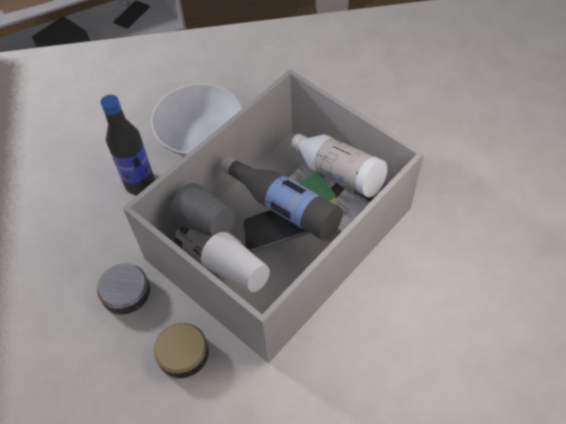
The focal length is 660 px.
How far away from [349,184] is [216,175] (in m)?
0.26

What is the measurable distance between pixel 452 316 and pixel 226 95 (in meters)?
0.63

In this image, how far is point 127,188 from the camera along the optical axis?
1.26 metres

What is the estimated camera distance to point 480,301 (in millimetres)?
1132

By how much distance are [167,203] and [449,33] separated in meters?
0.79

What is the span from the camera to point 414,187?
1.17 meters

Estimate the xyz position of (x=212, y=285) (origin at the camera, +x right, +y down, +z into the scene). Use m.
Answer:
(-0.106, 0.111, 0.999)

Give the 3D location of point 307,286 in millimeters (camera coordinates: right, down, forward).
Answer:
(37, 115, 1012)

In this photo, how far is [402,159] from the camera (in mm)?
1139

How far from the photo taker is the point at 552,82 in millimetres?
1405

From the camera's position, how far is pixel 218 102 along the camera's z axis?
4.487 ft

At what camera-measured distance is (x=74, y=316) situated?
1.14 meters

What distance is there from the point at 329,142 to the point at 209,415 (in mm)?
486

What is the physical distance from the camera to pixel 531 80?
55.48 inches

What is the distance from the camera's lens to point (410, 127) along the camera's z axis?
134.7cm

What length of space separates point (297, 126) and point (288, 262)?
29.2 cm

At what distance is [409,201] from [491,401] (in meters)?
0.38

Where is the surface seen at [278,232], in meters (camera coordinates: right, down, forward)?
(-0.007, 0.035, 1.112)
